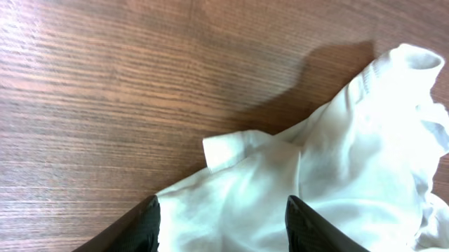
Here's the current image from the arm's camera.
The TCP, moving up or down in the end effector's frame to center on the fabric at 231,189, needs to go 1.3in down.
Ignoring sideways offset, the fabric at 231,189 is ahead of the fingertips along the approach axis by 1.9in.
